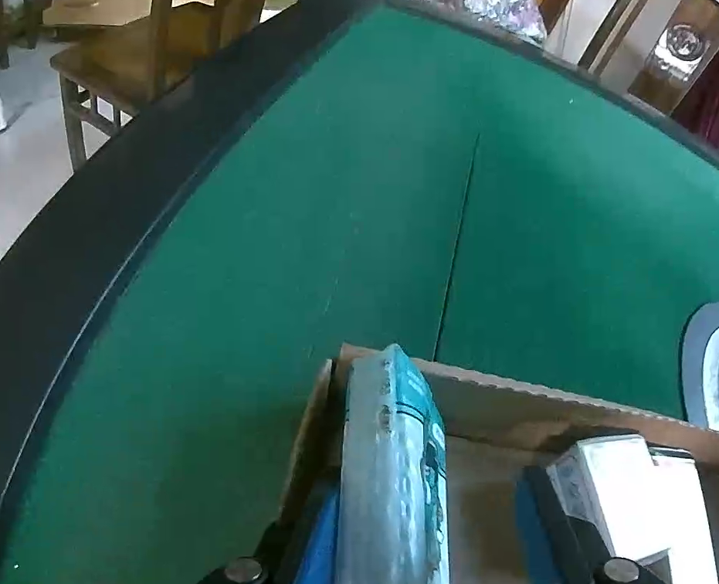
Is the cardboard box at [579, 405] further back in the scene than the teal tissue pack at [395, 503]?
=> Yes
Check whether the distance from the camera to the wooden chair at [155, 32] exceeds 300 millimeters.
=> Yes
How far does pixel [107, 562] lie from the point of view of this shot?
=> The camera sees pixel [107, 562] at a depth of 116 millimeters.
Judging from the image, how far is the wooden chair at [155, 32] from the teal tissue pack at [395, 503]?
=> Straight-line distance, the wooden chair at [155, 32] to the teal tissue pack at [395, 503]: 726 millimeters.
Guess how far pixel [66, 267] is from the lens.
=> The distance between the lens and pixel [66, 267] is 172 millimeters.
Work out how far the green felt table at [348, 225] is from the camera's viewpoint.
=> The estimated depth of the green felt table at [348, 225] from the camera is 223 millimeters.
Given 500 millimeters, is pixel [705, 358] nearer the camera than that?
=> Yes
